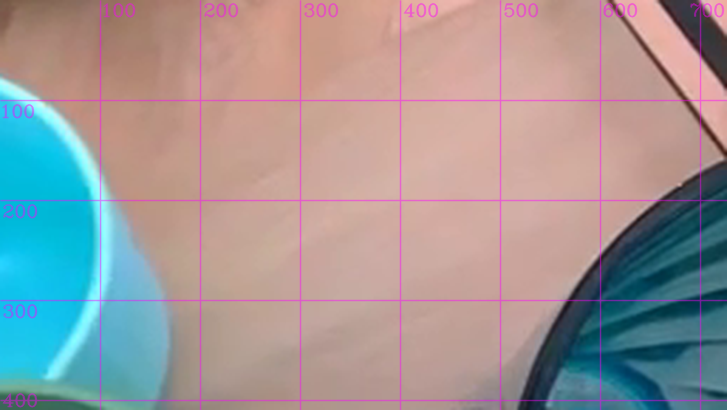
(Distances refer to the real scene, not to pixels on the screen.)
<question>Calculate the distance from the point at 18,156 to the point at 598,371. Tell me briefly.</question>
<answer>approx 156 millimetres</answer>
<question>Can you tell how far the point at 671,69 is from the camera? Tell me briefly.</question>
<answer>Around 319 millimetres.</answer>
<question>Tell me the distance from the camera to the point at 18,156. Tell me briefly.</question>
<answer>226 millimetres.</answer>
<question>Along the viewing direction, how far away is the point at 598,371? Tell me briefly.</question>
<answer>About 127 millimetres.</answer>
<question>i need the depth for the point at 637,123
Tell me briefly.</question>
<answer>307 millimetres from the camera.</answer>
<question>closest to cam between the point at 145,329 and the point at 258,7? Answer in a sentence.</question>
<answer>The point at 145,329 is the nearer one.</answer>
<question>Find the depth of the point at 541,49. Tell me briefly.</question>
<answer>318 millimetres, roughly.</answer>
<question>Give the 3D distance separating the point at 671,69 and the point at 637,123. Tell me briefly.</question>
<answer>About 28 millimetres, straight-line.</answer>
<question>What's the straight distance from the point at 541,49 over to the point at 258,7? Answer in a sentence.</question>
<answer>The distance is about 221 millimetres.</answer>
